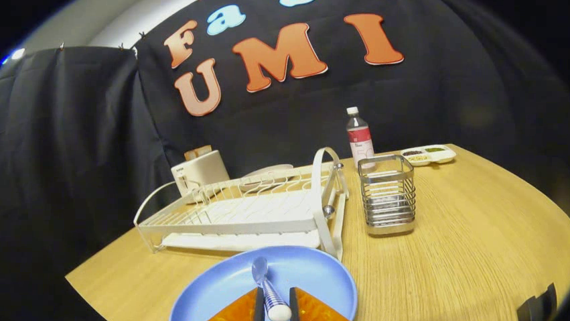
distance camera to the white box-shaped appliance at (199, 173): 675 millimetres
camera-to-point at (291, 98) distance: 843 millimetres
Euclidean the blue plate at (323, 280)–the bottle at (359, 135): 417 millimetres
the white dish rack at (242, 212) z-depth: 468 millimetres
